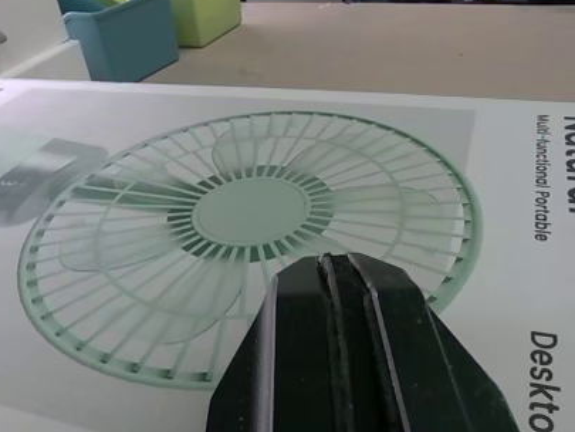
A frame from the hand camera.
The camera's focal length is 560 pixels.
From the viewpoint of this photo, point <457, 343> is 0.08 m away.
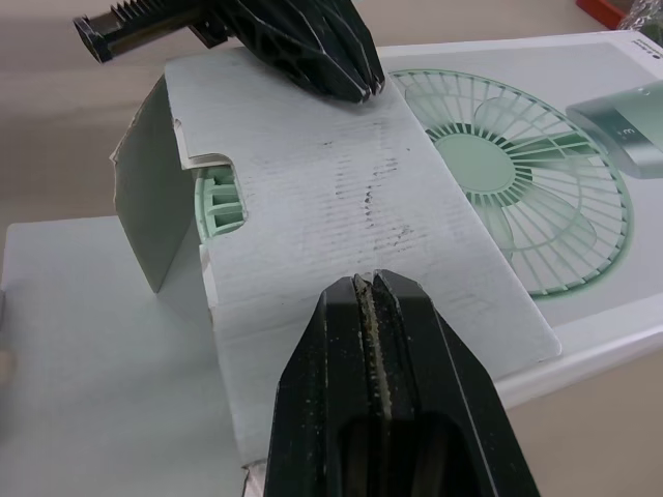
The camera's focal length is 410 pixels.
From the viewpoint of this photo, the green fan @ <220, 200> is 0.12 m away.
